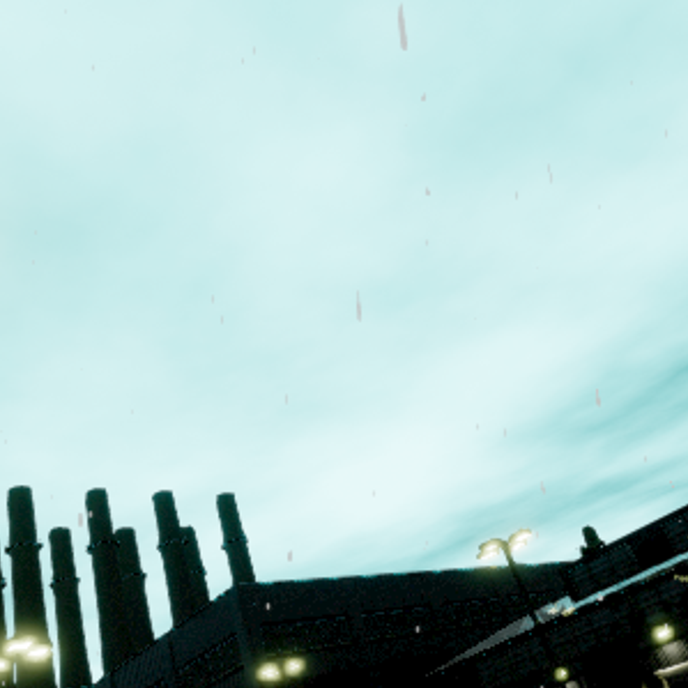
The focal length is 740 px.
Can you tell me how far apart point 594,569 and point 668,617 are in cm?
628

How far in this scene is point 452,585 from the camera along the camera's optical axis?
2106 inches

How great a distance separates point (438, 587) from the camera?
2062 inches

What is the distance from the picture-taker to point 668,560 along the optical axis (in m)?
36.5

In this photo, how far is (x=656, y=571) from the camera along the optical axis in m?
33.9

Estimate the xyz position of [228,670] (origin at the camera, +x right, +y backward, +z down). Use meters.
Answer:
(-6.48, -40.83, 18.67)

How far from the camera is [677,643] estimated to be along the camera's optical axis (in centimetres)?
3272

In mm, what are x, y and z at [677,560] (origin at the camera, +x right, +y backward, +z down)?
(15687, -34264, 10343)

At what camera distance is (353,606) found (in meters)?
45.8

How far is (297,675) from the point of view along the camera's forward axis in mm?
40498

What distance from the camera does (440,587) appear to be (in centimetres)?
5252

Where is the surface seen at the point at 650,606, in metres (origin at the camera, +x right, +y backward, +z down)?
(14.33, -34.01, 12.45)

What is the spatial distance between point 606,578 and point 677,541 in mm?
4410

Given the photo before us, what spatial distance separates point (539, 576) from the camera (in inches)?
2418

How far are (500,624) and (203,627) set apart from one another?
23.4 meters
